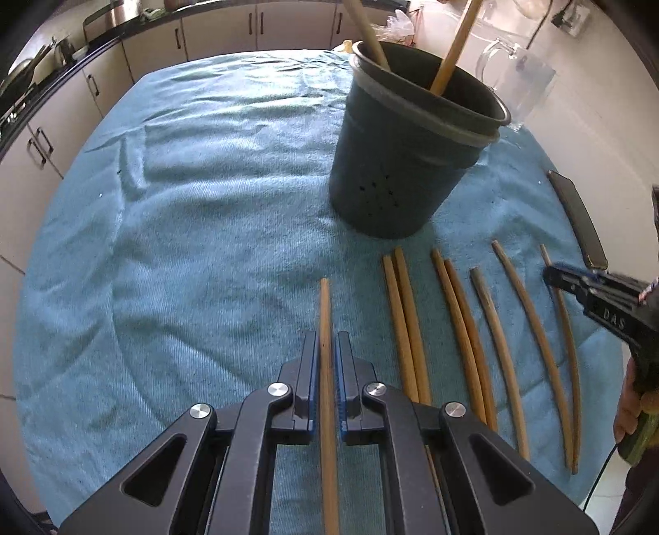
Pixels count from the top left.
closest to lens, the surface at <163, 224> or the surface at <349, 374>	surface at <349, 374>
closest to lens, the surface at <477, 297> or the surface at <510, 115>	surface at <510, 115>
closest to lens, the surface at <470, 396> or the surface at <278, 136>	surface at <470, 396>
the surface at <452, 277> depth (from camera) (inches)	6.0
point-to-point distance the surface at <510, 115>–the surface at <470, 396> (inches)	6.2
